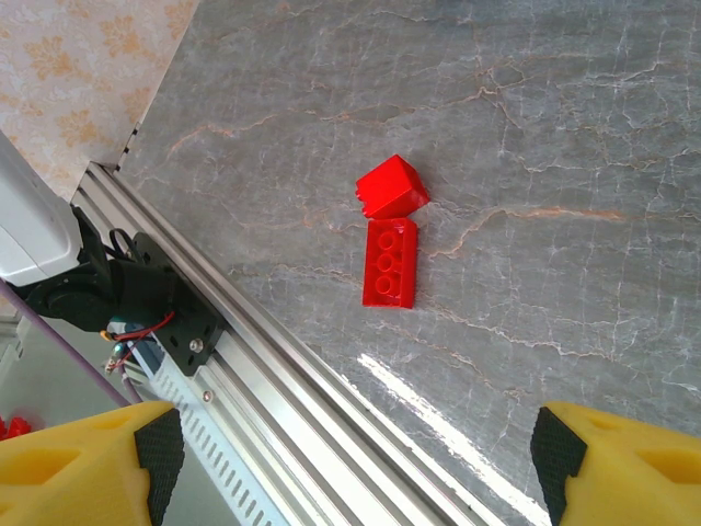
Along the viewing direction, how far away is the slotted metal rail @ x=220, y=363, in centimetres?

About 41.2 centimetres from the camera.

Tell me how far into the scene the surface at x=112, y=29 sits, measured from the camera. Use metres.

I'd say 0.580 metres.

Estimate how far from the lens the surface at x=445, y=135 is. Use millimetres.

Depth: 325 millimetres.

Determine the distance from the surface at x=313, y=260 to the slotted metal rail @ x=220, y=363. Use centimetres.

14.3 centimetres or so.

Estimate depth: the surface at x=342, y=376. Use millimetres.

333 millimetres from the camera.

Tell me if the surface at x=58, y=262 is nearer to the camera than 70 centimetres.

Yep

